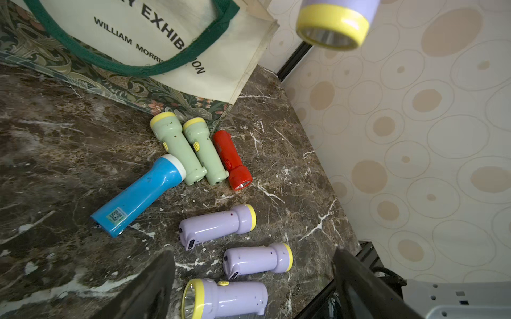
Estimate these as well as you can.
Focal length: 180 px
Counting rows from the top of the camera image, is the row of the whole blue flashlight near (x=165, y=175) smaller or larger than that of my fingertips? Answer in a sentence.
The row number is smaller for the whole blue flashlight near (x=165, y=175).
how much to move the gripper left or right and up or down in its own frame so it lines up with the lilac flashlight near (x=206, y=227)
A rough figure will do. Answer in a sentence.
Aligning the claw with the lilac flashlight near (x=206, y=227) in the end effector's frame takes 7 cm left and 11 cm down.
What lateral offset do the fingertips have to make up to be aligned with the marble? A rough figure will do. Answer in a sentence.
The arm's lateral step to align the jaws with the marble is 24 cm left.
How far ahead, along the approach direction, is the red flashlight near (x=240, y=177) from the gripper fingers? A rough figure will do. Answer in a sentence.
Moving straight along its axis, the tool tip reaches the level of the red flashlight near (x=240, y=177) after 23 cm.
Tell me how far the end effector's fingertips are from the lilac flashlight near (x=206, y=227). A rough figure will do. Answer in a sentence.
The gap from the gripper tips to the lilac flashlight near (x=206, y=227) is around 19 cm.
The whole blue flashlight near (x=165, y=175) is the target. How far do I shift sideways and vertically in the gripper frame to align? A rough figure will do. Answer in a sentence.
To center the whole blue flashlight near (x=165, y=175) on the tool axis, the gripper moves 12 cm left and 5 cm down.
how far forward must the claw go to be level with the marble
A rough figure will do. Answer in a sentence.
The forward offset of the marble from the gripper's fingertips along the gripper's pointing direction is 17 cm.
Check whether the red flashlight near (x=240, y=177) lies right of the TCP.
no
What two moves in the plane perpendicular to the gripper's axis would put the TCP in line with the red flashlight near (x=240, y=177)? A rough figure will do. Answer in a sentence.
Aligning the claw with the red flashlight near (x=240, y=177) in gripper coordinates takes 2 cm left and 9 cm down.
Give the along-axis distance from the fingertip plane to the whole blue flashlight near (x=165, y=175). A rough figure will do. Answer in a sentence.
The axial distance from the jaws to the whole blue flashlight near (x=165, y=175) is 16 cm.
